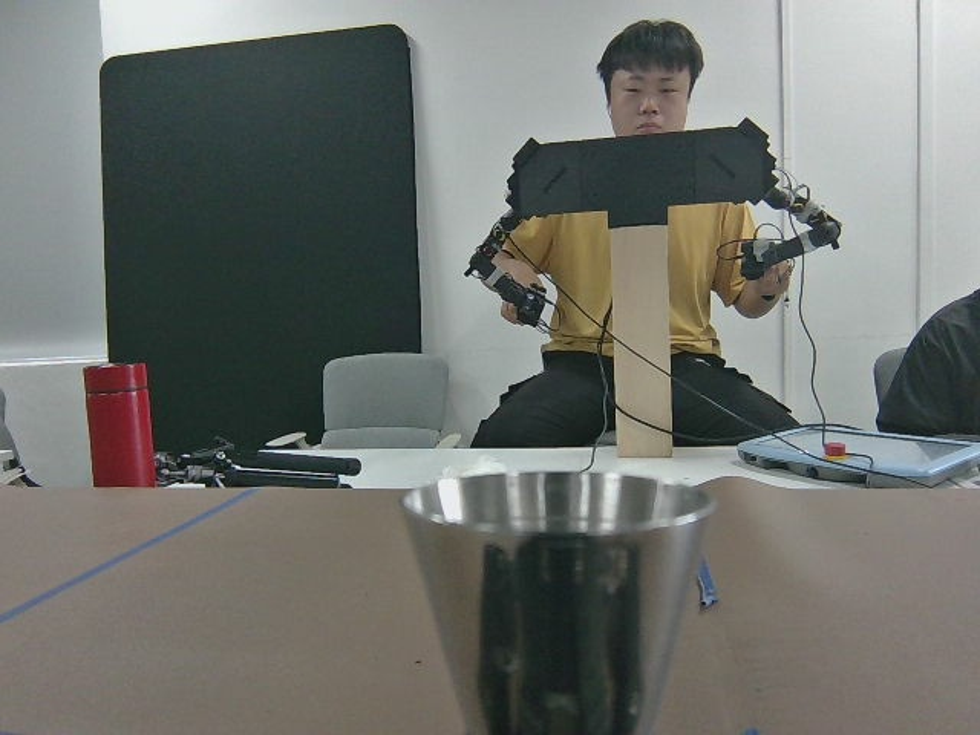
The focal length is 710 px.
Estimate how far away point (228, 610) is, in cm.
41.5
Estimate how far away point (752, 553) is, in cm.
46.8
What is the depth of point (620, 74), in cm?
149.8
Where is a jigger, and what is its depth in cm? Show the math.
Position in the image: (518, 590)
Endpoints: (431, 604), (683, 604)
Size in the image = 683 − 431 = 252 px
Real size ≈ 8.0 cm
Distance = focal length × real size / size in the image = 710 × 8.0 / 252 = 22.5 cm
